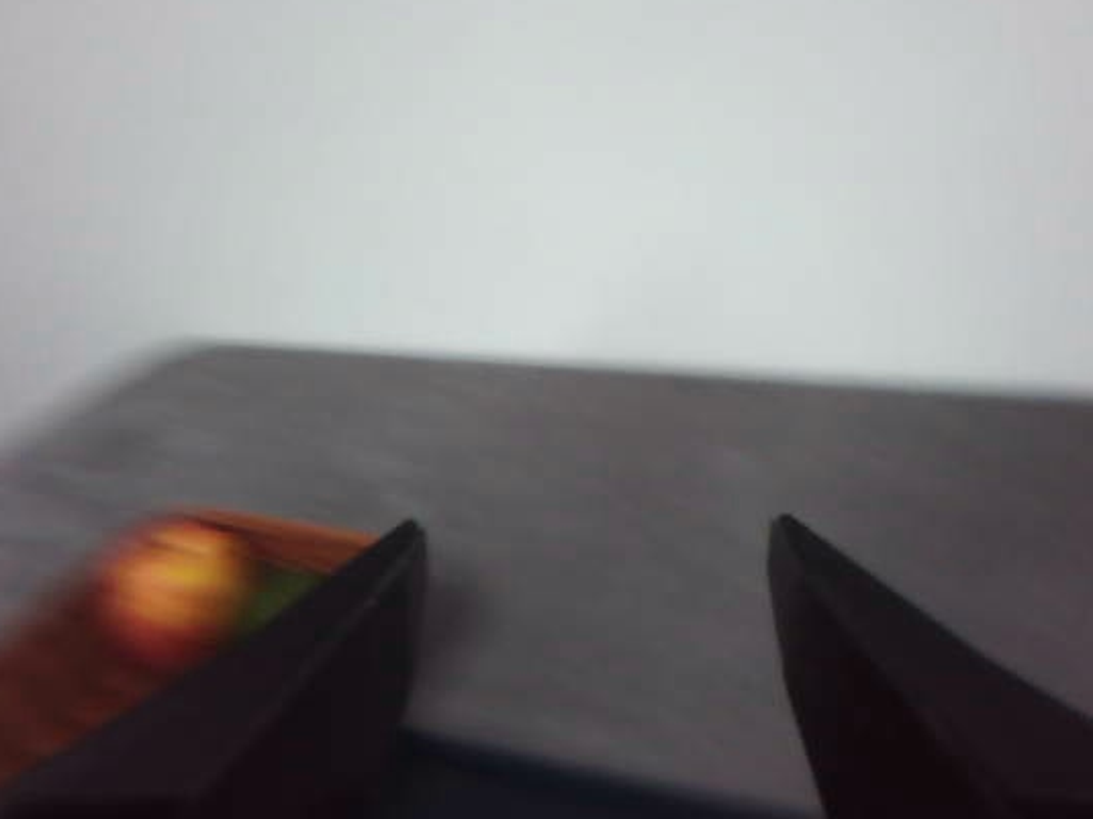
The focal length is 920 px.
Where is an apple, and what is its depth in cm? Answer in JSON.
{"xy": [178, 581], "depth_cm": 48.1}
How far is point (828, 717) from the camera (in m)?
0.099
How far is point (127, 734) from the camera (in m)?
0.074
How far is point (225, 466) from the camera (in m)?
0.718
